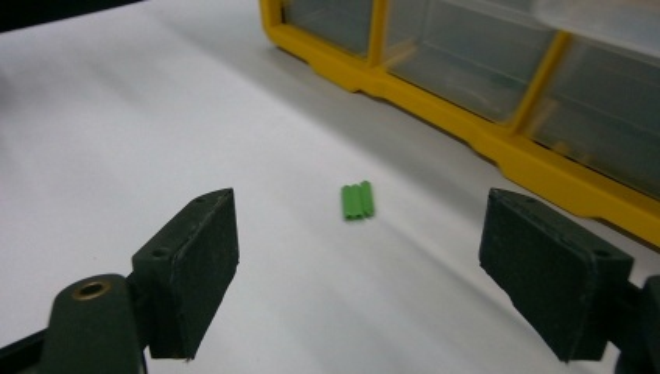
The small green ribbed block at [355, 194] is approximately 18 millimetres in width.
